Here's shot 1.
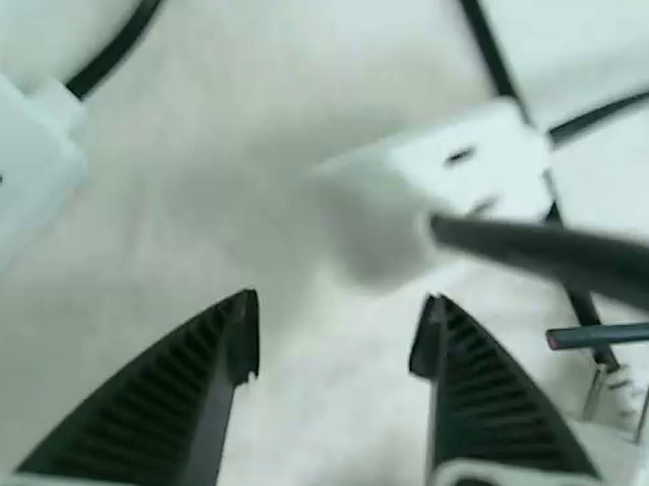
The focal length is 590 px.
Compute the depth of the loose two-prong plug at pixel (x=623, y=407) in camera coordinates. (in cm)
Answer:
It's about 15.8 centimeters away.
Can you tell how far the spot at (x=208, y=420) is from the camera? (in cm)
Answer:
Roughly 9.6 centimeters.
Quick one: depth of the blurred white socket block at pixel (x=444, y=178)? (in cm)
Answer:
Its depth is about 14.1 centimeters.
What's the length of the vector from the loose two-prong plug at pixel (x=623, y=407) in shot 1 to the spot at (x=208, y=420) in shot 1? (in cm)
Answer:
About 11.5 centimeters.
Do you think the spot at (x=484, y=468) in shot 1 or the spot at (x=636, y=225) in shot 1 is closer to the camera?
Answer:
Closer: the spot at (x=484, y=468) in shot 1
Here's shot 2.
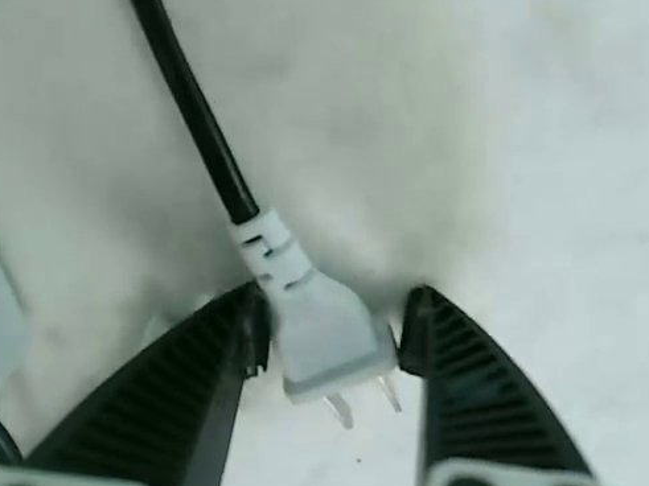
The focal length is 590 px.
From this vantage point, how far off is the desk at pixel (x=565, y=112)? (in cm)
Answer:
About 10.0 centimeters.
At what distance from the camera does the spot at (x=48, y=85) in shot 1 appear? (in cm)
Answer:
13.8 centimeters.
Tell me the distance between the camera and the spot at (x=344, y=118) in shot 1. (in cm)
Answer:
Depth: 14.9 centimeters.
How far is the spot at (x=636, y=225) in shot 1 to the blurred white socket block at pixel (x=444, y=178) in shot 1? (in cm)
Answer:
About 5.9 centimeters apart.
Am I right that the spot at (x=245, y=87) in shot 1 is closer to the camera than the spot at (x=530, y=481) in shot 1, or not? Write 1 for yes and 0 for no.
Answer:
0
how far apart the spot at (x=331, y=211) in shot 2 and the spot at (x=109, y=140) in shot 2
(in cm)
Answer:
About 4.1 centimeters.
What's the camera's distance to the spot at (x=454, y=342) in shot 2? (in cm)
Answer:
10.7 centimeters.
